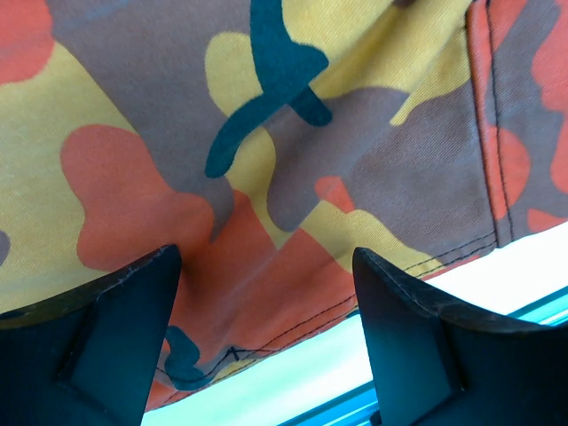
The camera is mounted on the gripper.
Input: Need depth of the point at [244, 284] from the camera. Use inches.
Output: 6.1
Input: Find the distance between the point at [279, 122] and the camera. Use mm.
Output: 124
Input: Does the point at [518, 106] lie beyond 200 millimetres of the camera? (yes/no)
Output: No.
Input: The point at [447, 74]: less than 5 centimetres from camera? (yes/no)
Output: No.
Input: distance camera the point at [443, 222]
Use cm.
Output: 15.8
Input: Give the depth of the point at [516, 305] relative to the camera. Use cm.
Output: 20.1
